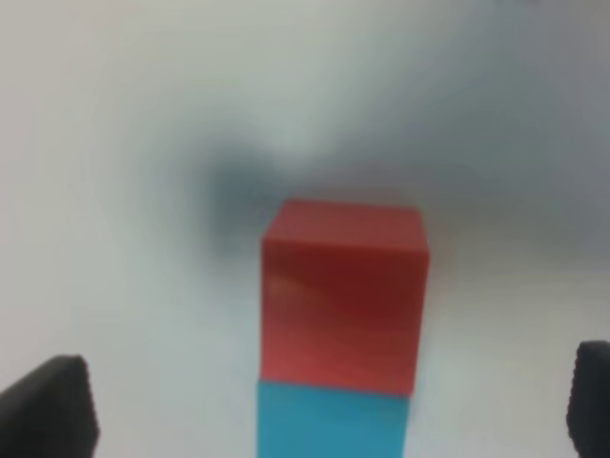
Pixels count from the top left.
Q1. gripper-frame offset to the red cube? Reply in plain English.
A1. Move 0.006 m to the right, 0.005 m up and 0.032 m forward.

